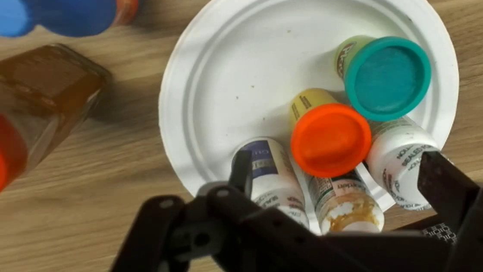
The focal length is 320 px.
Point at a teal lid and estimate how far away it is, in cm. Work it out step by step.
Pixel: (387, 77)
Edges: (380, 121), (384, 37)
Apparent size = √((384 - 380)² + (121 - 37)²) = 84 px
Actual size ≈ 5.1 cm
Depth = focal length · actual size / apparent size = 320 · 5.1 / 84 = 19.4 cm
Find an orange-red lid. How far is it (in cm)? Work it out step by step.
Pixel: (331, 140)
Edges: (299, 165), (360, 115)
Apparent size = √((360 - 299)² + (165 - 115)²) = 79 px
Actual size ≈ 5.0 cm
Depth = focal length · actual size / apparent size = 320 · 5.0 / 79 = 20.3 cm
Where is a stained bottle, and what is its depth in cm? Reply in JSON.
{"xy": [349, 211], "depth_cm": 19.6}
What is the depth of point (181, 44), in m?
0.205
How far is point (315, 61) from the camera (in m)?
0.232
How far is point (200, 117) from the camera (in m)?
0.229
